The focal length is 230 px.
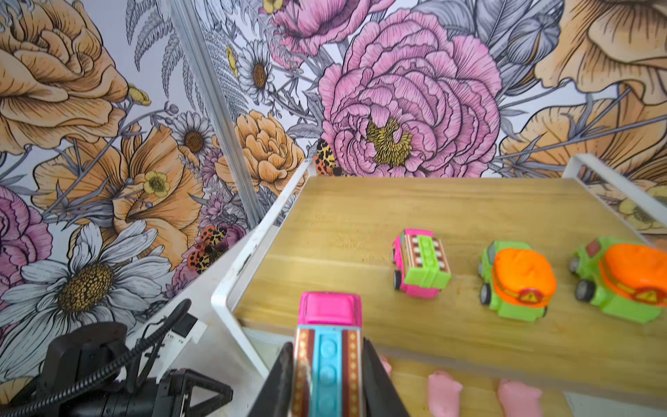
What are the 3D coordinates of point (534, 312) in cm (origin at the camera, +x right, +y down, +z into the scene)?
(11.3, 4.7, 12.8)

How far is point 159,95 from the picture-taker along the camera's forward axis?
0.55 m

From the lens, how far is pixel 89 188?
480 millimetres

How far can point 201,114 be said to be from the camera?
636mm

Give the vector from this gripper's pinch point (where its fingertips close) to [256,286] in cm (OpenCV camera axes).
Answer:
(-5.5, -0.1, 9.2)

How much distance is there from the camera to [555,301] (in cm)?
14.8

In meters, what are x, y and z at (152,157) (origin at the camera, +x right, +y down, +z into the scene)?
(-0.420, -0.142, 0.563)

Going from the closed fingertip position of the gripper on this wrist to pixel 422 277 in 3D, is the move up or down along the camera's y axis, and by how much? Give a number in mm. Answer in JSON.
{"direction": "up", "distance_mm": 18}

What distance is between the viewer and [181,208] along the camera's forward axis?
25.55 inches

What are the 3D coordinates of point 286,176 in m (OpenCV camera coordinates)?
(-0.120, -0.122, 0.689)

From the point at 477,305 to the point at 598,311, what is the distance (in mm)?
66

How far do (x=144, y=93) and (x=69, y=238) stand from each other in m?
0.32

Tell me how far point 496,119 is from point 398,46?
18.8cm

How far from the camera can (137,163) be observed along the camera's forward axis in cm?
54.0

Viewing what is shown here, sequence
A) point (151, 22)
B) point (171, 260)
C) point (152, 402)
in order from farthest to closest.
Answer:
point (171, 260) > point (151, 22) > point (152, 402)

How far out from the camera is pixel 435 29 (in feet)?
1.12

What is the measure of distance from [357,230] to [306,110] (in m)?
0.40

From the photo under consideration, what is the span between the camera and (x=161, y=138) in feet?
1.87

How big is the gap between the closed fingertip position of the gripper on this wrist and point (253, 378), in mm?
451

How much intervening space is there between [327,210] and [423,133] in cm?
28.4

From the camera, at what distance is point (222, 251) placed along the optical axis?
797 millimetres

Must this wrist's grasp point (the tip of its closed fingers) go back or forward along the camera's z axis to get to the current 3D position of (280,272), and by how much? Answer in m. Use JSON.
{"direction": "forward", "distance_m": 0.099}

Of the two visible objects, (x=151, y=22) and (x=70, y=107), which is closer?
(x=70, y=107)

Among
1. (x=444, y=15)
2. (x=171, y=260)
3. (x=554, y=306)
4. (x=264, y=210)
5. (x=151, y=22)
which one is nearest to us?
(x=554, y=306)

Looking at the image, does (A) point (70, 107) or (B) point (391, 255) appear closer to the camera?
(B) point (391, 255)

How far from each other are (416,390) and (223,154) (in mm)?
720

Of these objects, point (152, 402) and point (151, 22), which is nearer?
point (152, 402)
